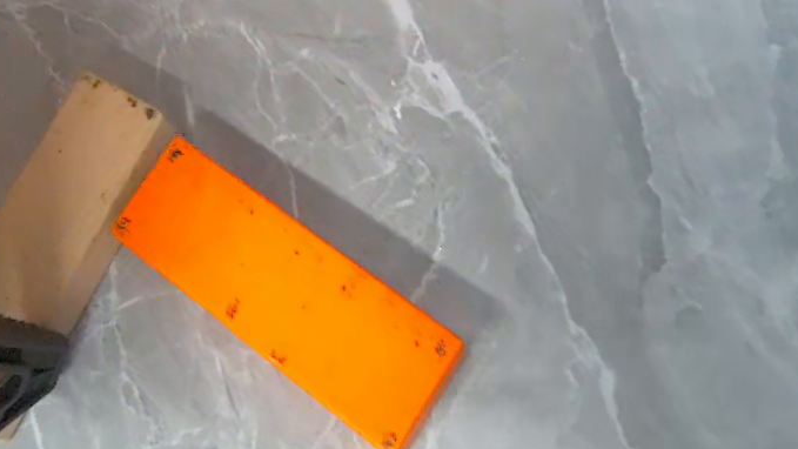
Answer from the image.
will need to grip the orange block at (339, 332), how wide is it
Use inches. Leave out the unit. -> 1
Give the depth of the orange block at (339, 332) relative to the camera. Use inches. Leave out the unit. -> 7
Next: overall length of the orange block at (339, 332). Use inches. Leave out the unit. -> 3
